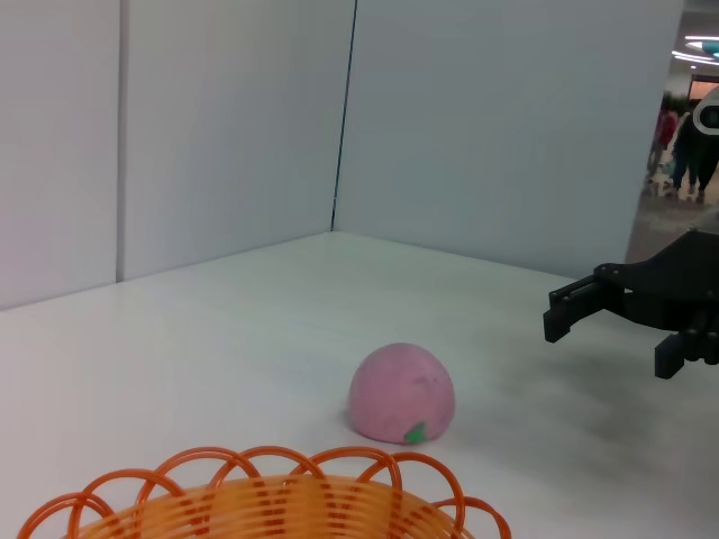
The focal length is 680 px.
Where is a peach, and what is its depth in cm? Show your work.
Pixel: (401, 393)
Edges: (348, 393), (454, 393)
Size in the image = 454 - 348 = 106 px
True size: about 6.0 cm
Distance = focal length * true size / size in the image = 680 * 6.0 / 106 = 38.5 cm
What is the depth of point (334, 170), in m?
0.895
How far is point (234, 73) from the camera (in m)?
0.681
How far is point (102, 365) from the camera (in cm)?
44.0
